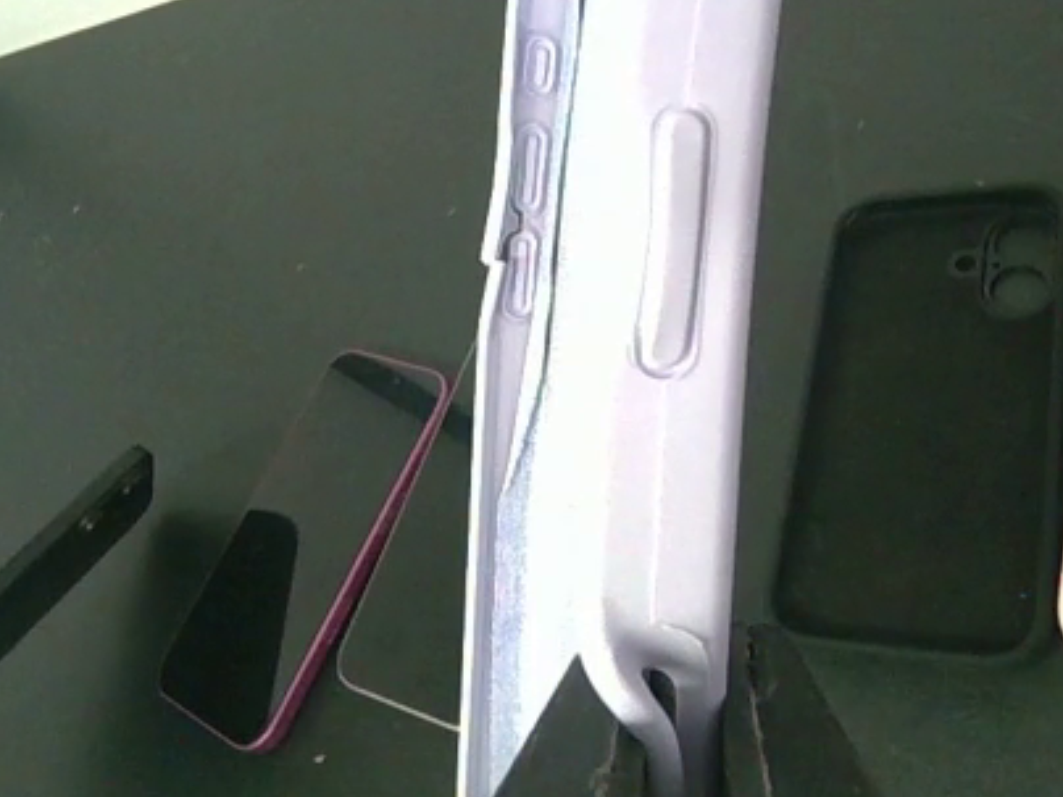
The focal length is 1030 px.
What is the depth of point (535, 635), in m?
0.128
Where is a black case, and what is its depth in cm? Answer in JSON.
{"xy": [930, 482], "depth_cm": 28.9}
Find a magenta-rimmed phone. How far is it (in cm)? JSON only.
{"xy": [269, 614], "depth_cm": 37.0}
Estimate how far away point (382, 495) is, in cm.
37.4
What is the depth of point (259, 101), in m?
0.584
